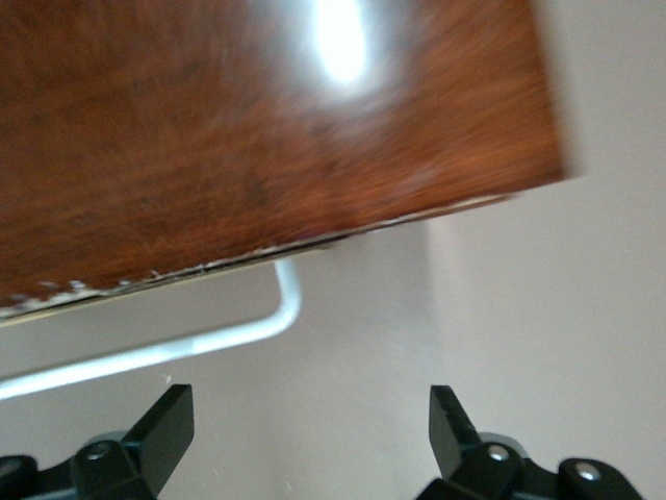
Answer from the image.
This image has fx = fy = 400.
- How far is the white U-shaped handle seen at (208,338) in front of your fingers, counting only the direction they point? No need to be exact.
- 6 inches.
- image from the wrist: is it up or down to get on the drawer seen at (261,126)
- Up.
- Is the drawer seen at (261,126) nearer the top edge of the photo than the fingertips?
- Yes.
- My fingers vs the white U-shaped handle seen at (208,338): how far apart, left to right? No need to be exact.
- Left by 4 inches.
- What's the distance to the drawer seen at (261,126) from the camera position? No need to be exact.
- 4 inches.
